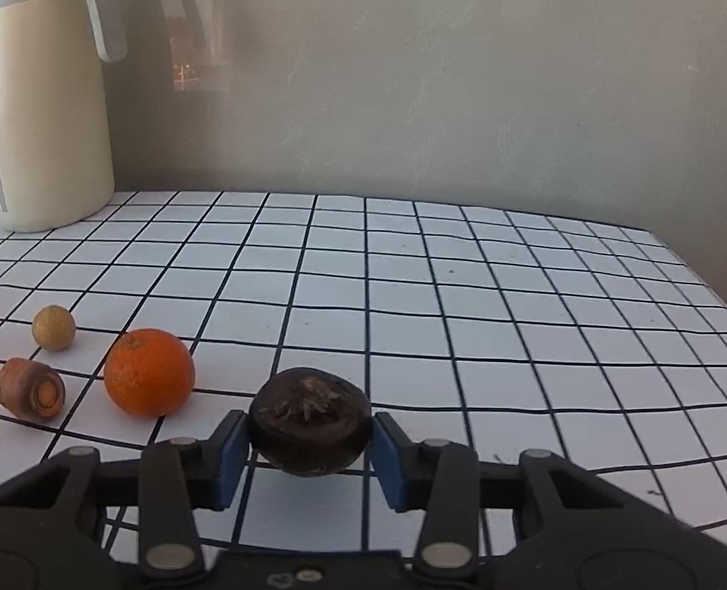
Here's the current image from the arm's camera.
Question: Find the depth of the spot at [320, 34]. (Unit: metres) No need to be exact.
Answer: about 0.41 metres

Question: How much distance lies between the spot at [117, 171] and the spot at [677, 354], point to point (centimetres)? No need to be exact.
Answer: about 57 centimetres

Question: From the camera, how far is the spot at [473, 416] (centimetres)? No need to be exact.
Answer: about 22 centimetres

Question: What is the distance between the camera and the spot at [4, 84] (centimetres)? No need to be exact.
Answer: about 28 centimetres

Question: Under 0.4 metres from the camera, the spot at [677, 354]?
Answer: yes

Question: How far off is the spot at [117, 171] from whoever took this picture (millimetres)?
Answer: about 471 millimetres

